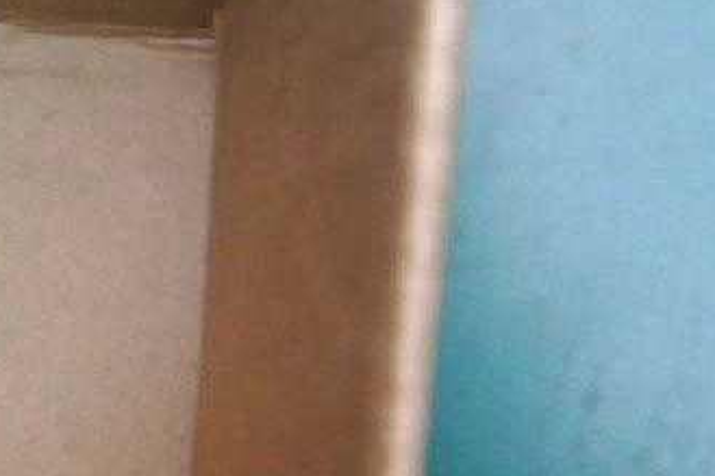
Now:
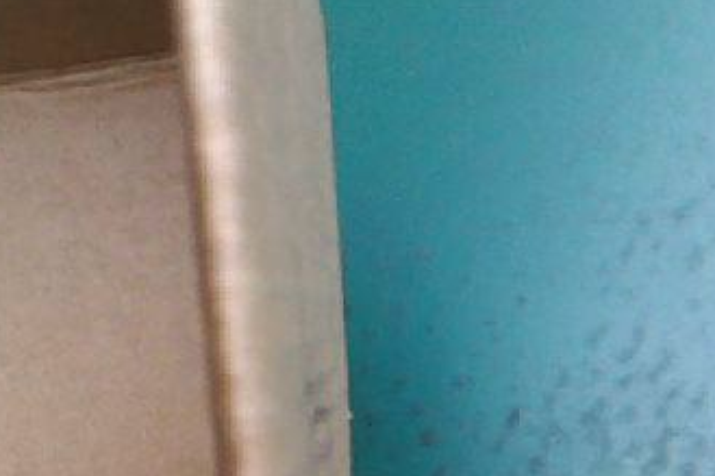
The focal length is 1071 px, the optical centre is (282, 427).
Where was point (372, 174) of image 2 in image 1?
out of view
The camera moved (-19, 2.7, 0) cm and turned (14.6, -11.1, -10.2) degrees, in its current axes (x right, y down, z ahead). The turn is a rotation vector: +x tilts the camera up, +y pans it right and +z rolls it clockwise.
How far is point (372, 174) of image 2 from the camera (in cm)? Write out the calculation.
Same point in image 1: out of view, so can't triangulate
Depth ~ 25.7 cm
